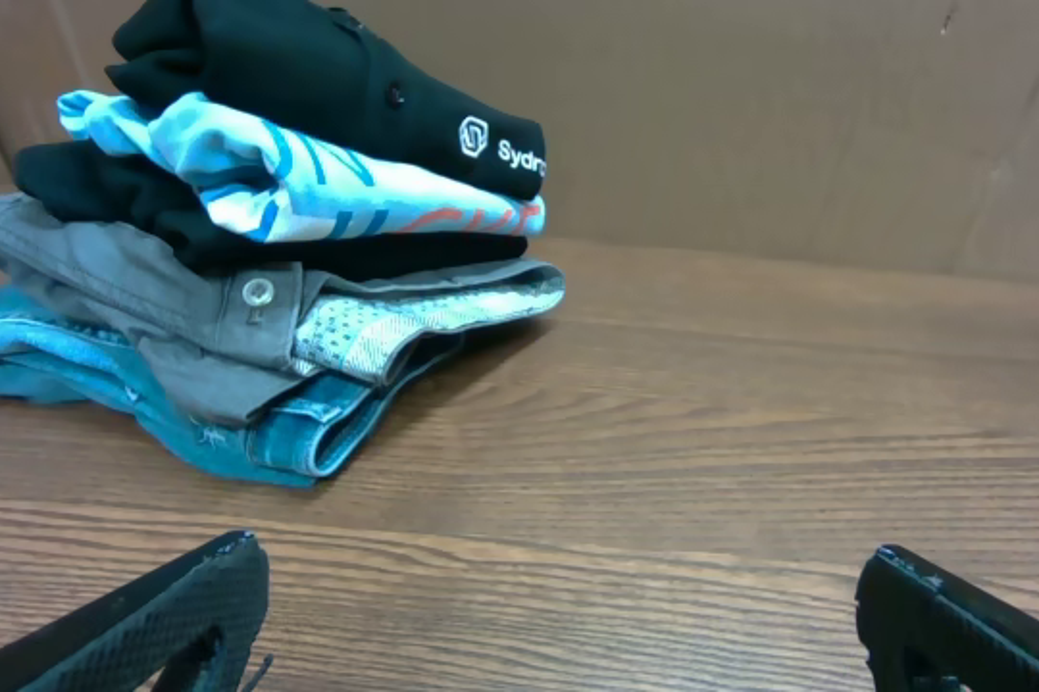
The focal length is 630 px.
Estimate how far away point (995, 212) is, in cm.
58.6
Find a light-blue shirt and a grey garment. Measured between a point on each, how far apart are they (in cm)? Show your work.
Light-blue shirt: pixel (316, 173), depth ≈ 27.1 cm
Grey garment: pixel (201, 308), depth ≈ 29.3 cm
Gap across the image ≈ 8.6 cm
Depth gap = 29.3 - 27.1 = 2.2 cm
Straight-line distance = √(gap across the image² + depth gap²) = √(8.6² + 2.2²) = 8.9 cm
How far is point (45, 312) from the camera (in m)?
0.327
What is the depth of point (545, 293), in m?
0.426
